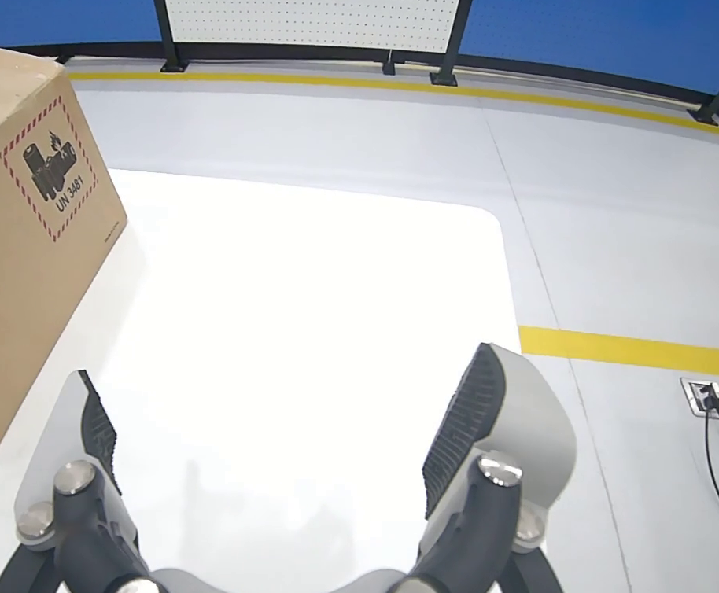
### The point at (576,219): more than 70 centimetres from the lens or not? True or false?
true

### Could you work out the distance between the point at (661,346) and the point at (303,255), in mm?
1318

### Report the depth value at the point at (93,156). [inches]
13.1

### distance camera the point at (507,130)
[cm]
198.9

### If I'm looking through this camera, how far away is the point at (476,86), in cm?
226.5

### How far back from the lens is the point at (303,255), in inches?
16.5

